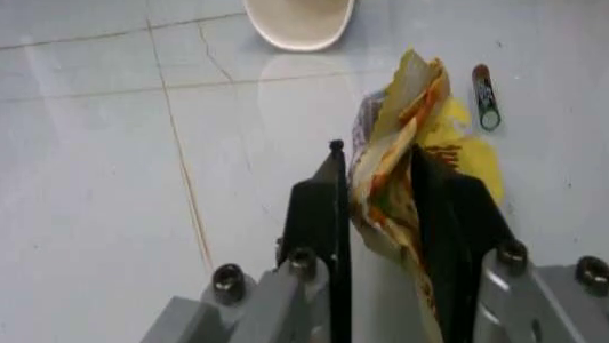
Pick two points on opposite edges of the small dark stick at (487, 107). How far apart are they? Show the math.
Actual size ≈ 4.1 cm
Edge pixels: (478, 65), (492, 130)
Size in the image = √((492 − 478)² + (130 − 65)²) = 66 px
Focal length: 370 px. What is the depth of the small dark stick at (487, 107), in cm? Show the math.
Depth = focal length × actual size ÷ size in the image = 370 × 4.1 ÷ 66 = 23.0 cm
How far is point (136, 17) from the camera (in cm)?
40.3
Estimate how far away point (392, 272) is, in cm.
15.0
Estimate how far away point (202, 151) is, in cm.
21.8
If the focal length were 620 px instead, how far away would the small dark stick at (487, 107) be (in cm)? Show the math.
Depth = focal length × actual size ÷ size in the image = 620 × 4.1 ÷ 66 = 38.5 cm
